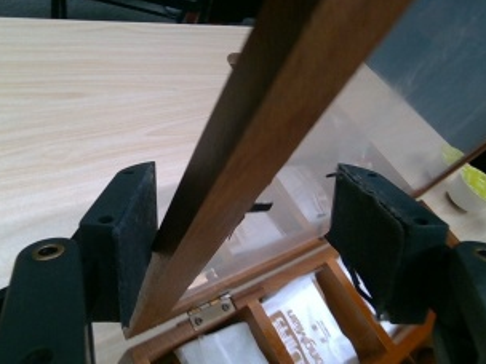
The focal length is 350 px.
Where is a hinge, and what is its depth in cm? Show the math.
Location: (218, 308)
Edges: (190, 321), (232, 302)
Size in pixels = sqrt((232 - 190)^2 + (321 - 302)^2) = 46 px
Actual size: about 2.3 cm
Distance = focal length * actual size / size in pixels = 350 * 2.3 / 46 = 17.5 cm
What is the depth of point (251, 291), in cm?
18.0
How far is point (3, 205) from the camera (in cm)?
21.6
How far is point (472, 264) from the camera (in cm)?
6.1
